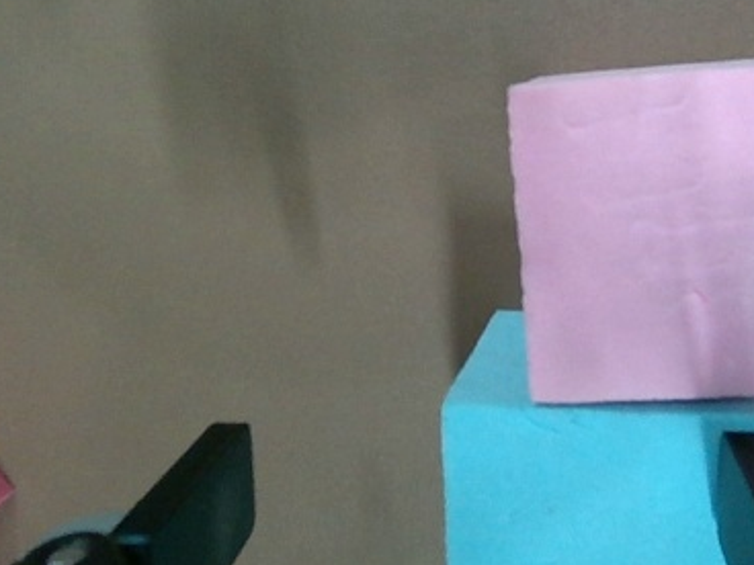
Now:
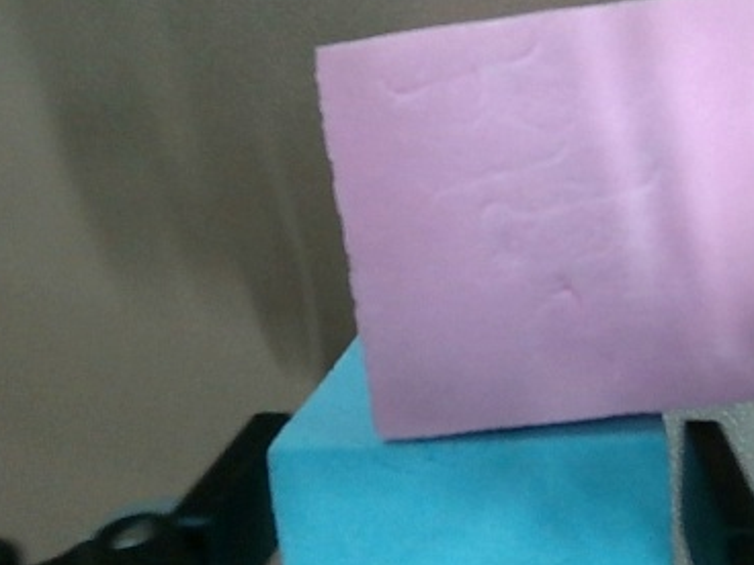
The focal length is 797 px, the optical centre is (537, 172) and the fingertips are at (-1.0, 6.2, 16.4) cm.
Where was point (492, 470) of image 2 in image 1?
[623, 433]
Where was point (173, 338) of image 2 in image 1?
[335, 305]
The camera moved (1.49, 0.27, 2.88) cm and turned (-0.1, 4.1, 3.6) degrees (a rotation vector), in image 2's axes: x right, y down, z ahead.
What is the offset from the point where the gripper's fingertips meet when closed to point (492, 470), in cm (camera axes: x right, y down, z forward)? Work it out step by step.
Same point in image 1: (623, 433)
Lens distortion: small
Without the rotation = (623, 433) rotated by (0.1, -4.1, -3.6) degrees = (582, 426)
Shift in x = 582 - 492 = 90 px
Pixels from centre = 582 - 537 = 45 px
Depth = (focal length * move right - pixels from centre * move ahead) / shift = (797 * 1.49 - 45 * 2.88) / 90 = (1187.53 - 129.6) / 90 = 1057.93 / 90 = 11.8 cm
Right of the camera = (x - centre x) * depth / focal length = (492 - 537) * 11.8 / 797 = -0.7 cm
Down from the camera = (y - centre y) * depth / focal length = (470 - 172) * 11.8 / 797 = 4.4 cm
Offset = (right, down, depth) - fingertips = (-0.7, 4.4, 11.8) - (-1.0, 6.2, 16.4) = (0.3, -1.8, -4.6) cm
Would closing now pinch that exact spot? no
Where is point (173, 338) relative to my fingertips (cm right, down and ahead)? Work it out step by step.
Same point in image 1: (335, 305)
Lens distortion: small
Without the rotation = (335, 305) rotated by (0.1, -4.1, -3.6) degrees = (282, 321)
Shift in x = 282 - 173 = 109 px
Pixels from centre = 282 - 537 = -255 px
Depth = (focal length * move right - pixels from centre * move ahead) / shift = (797 * 1.49 - (-255) * 2.88) / 109 = (1187.53 - (-734.4)) / 109 = 1921.93 / 109 = 17.6 cm
Right of the camera = (x - centre x) * depth / focal length = (173 - 537) * 17.6 / 797 = -8.0 cm
Down from the camera = (y - centre y) * depth / focal length = (338 - 172) * 17.6 / 797 = 3.7 cm
Offset = (right, down, depth) - fingertips = (-8.0, 3.7, 17.6) - (-1.0, 6.2, 16.4) = (-7.0, -2.5, 1.2) cm
Would closing now pinch that exact spot? no
